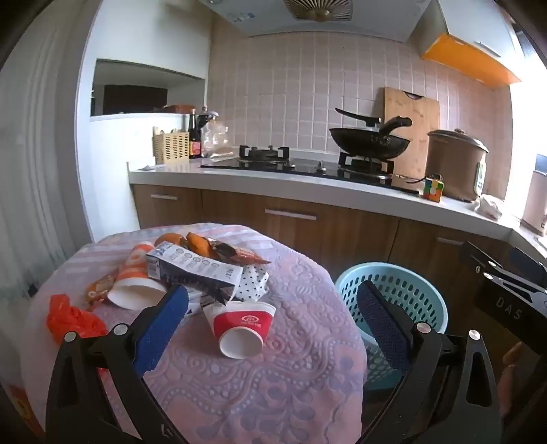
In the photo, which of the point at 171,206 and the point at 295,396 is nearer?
the point at 295,396

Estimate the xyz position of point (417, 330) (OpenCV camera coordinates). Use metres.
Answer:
(0.058, 0.042, 0.062)

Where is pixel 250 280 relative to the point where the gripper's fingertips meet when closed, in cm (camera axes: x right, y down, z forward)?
(-3.5, 4.9, 18.3)

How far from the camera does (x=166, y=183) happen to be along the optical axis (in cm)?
66.5

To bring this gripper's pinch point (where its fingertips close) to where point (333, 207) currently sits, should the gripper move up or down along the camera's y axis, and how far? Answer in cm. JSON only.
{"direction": "up", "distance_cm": 8.4}

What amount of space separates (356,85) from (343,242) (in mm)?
819

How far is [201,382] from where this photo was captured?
17.2cm

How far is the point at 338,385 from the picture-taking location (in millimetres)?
176

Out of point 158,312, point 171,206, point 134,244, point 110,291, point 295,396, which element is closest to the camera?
point 158,312

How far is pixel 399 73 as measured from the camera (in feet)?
2.315

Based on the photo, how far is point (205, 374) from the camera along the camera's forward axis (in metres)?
0.182

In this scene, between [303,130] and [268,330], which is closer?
[268,330]

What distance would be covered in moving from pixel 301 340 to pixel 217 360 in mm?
107

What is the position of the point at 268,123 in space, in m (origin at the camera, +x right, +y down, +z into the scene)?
(-0.026, -0.553, 1.039)

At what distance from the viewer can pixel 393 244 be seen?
1.679 feet

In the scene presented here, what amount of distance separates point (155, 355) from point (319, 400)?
0.189m

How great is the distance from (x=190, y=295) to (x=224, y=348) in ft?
0.272

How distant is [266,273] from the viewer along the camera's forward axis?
12.78 inches

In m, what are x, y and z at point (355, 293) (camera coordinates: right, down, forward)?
(0.210, 0.173, 0.491)

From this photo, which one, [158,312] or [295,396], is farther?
[295,396]

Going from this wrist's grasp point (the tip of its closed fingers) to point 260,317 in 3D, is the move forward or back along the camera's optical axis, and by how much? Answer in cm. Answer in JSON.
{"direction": "forward", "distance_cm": 10.8}

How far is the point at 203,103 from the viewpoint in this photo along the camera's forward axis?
107.0 cm

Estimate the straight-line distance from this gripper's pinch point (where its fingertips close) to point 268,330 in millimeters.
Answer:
136

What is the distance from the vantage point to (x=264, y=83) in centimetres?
95.2

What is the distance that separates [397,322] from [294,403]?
0.171 meters

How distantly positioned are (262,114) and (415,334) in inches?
46.11

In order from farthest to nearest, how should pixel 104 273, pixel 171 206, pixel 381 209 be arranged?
pixel 171 206 > pixel 381 209 > pixel 104 273
